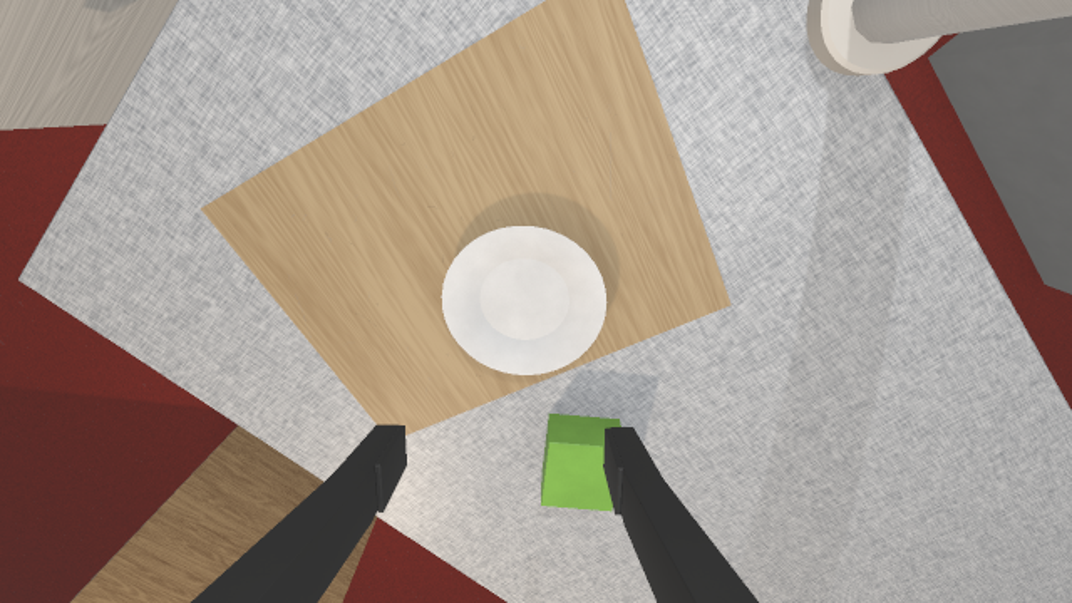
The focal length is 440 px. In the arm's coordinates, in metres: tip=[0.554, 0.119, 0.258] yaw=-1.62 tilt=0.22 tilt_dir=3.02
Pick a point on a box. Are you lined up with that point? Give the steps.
Box: at (575, 463)
Going straight down, the gripper lands at: (530, 239)
Offset right in the image ≈ 0.047 m
Offset up in the image ≈ -0.216 m
Image right, in the arm's axes = (cos(yaw), sin(yaw)) = (cos(-1.62), sin(-1.62)) = (-0.049, -0.999)
Image up, in the arm's axes = (-sin(yaw), cos(yaw)) = (0.999, -0.049)
Move = offset right × image right + offset up × image up = 0.047 × (-0.049, -0.999) + (-0.216) × (0.999, -0.049) = (-0.218, -0.036) m
Target = tip + move = (0.554, 0.119) + (-0.218, -0.036) = (0.336, 0.083) m
Distance to move = √((-0.218)² + (-0.036)²) = 0.221 m
Lined up (within 0.02 m)? 0.221 ≥ 0.02, so no
